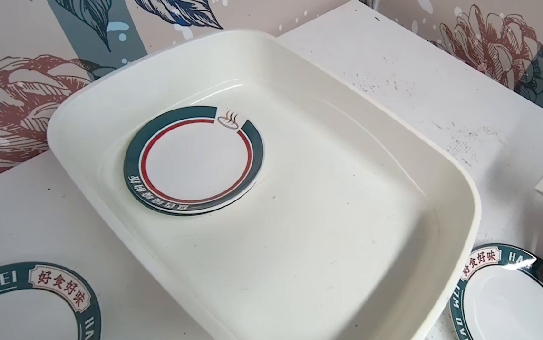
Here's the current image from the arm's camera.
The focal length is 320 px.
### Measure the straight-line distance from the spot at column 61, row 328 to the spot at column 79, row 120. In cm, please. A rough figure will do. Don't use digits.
Twenty-two centimetres.

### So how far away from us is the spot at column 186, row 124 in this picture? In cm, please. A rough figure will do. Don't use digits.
Fifty-one centimetres.

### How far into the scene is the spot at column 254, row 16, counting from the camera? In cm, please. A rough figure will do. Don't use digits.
Sixty-five centimetres.

